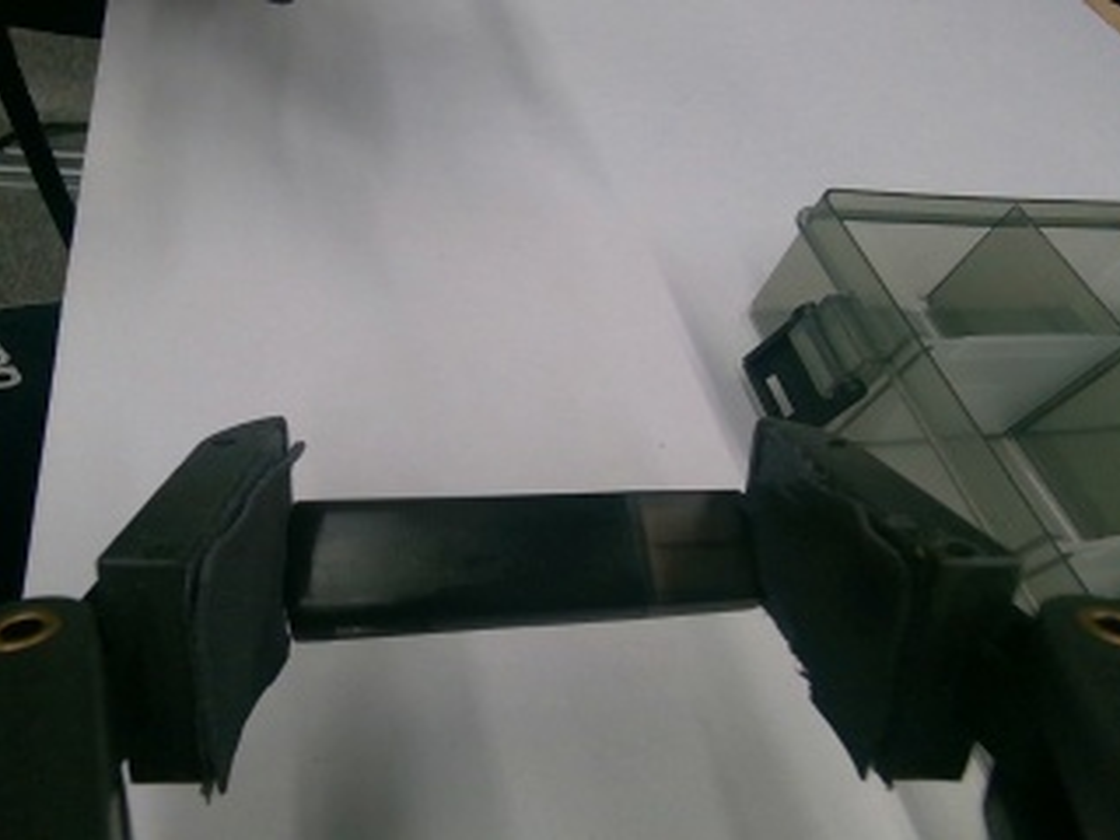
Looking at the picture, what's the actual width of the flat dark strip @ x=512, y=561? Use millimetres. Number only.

14

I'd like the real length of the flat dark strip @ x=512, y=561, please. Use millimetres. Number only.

52

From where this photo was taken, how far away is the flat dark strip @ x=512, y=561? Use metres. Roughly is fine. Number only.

0.09

